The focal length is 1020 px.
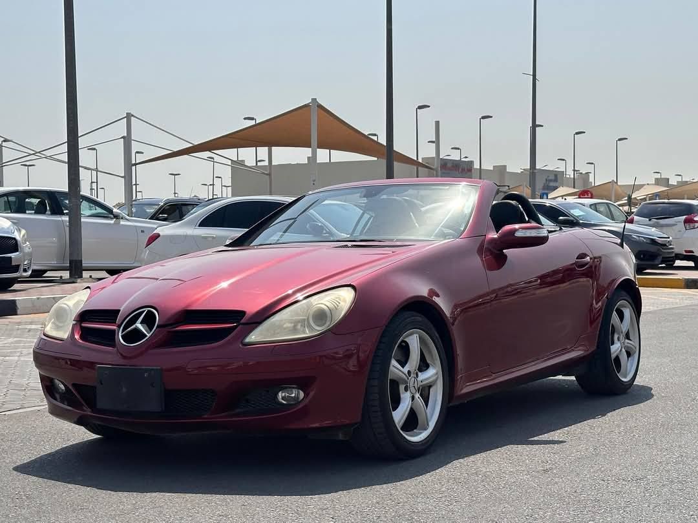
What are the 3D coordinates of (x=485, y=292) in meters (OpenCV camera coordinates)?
(0.68, 0.16, 5.11)

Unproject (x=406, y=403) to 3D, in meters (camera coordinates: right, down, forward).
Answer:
(0.26, 0.64, 4.58)

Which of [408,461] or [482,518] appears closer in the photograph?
[482,518]

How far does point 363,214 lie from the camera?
5648 millimetres

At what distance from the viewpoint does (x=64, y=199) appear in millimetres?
16297

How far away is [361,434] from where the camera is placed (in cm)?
442

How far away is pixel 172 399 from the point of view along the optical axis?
14.0ft

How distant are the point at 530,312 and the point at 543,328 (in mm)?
196

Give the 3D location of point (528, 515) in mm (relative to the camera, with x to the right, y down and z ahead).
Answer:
(660, 935, 3738)

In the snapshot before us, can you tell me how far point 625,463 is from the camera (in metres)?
4.55

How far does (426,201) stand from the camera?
5.65m

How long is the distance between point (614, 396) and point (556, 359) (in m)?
0.85

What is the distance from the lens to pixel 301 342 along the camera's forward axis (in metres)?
4.19

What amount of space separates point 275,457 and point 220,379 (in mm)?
742

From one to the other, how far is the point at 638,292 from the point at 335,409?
10.5ft

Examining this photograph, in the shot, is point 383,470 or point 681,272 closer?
point 383,470

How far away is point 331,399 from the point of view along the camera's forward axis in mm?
4254

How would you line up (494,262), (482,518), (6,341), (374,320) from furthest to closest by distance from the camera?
(6,341) → (494,262) → (374,320) → (482,518)

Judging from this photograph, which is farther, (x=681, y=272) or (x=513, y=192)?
(x=681, y=272)

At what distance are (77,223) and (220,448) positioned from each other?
11.1 meters

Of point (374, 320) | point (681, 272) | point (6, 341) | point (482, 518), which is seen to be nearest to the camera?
point (482, 518)

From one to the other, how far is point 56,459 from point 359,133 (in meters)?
21.8

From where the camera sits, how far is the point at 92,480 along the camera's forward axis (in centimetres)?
438
